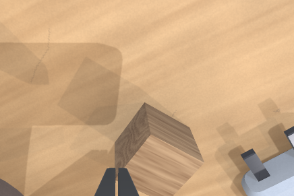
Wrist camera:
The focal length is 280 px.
left-right and up-down from the tool axis to the charger (mm; count right and down as positive):
(+75, +22)
gripper advance needed to reach the cube (mm):
6
the cube L/R of the gripper:
right
